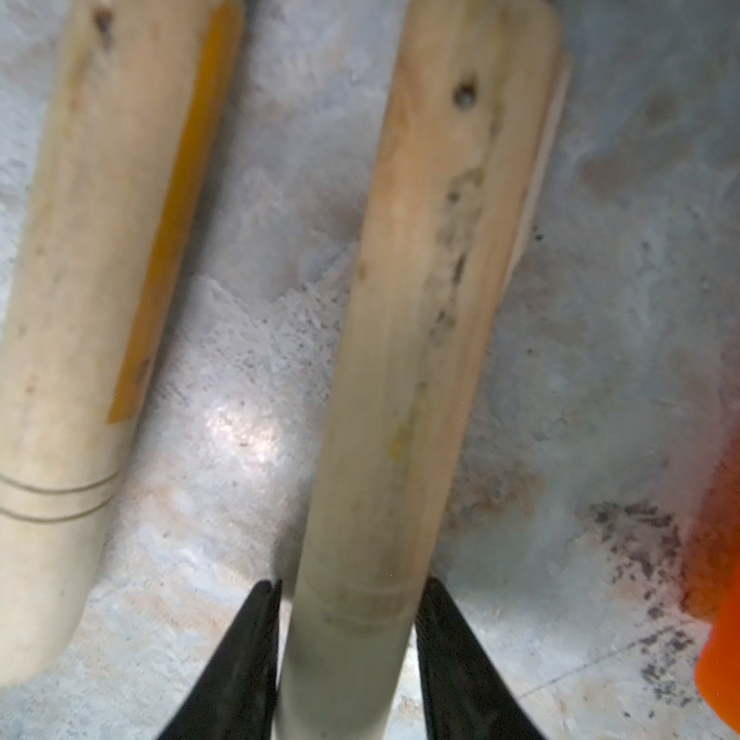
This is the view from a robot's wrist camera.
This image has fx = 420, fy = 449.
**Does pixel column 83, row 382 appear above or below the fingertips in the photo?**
Above.

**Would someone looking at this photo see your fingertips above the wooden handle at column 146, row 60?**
No.

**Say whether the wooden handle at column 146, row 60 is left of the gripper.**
Yes.

